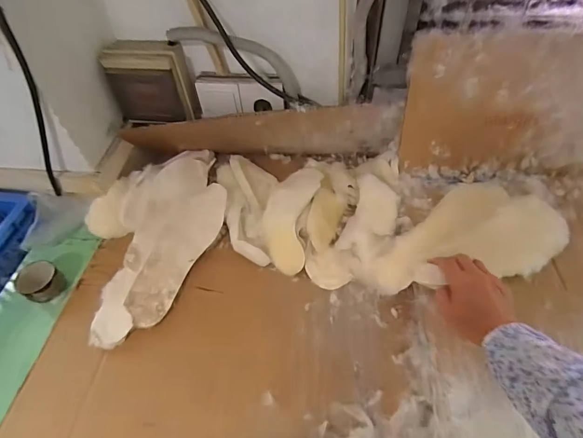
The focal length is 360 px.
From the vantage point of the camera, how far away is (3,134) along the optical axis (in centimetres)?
62.4

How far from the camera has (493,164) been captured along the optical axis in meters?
0.663

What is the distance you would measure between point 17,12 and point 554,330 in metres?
0.841

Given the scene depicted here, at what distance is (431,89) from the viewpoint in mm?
599

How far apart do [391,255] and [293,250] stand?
6.24 inches

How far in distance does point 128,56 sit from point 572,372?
0.768 m

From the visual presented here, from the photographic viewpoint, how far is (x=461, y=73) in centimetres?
58.5

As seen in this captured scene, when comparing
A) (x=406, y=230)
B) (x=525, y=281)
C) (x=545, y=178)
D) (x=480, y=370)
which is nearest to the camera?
(x=480, y=370)

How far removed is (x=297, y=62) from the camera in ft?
2.340

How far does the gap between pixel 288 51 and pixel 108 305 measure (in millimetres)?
553

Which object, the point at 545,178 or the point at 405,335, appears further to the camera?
the point at 545,178

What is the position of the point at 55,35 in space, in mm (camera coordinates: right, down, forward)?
(-357, -278, 549)

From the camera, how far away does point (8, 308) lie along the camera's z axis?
25.57 inches

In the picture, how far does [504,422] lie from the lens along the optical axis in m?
0.430

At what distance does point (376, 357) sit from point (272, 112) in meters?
0.462

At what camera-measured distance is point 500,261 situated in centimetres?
52.9

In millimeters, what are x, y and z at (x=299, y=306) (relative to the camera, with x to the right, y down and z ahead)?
(12, 140, 579)

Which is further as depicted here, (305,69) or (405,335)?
(305,69)

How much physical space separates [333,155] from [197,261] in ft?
1.255

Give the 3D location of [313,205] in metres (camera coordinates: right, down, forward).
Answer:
(0.039, -0.024, 0.641)

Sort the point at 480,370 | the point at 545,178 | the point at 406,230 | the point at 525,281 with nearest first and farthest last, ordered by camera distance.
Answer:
the point at 480,370 < the point at 525,281 < the point at 406,230 < the point at 545,178

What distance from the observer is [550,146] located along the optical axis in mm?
631

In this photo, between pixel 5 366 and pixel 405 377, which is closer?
pixel 405 377
